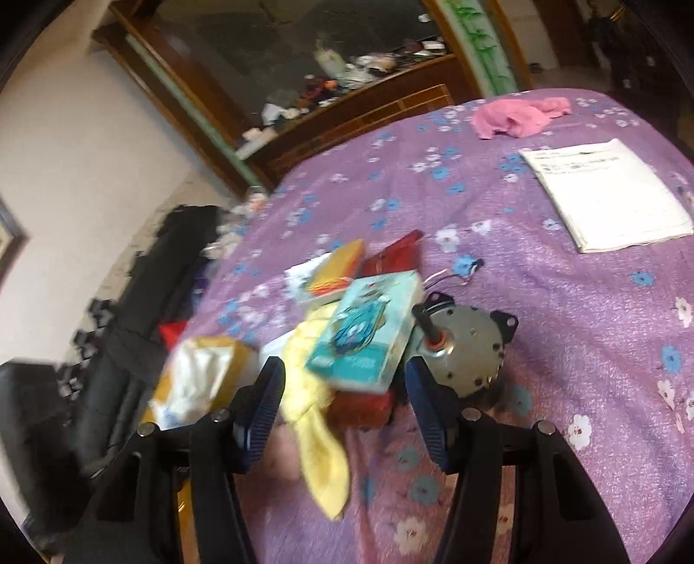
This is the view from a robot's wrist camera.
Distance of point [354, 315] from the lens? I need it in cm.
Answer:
Approx. 15.4 cm
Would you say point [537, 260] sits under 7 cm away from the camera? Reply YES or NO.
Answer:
NO
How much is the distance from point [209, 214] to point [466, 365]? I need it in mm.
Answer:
Approx. 1565 mm
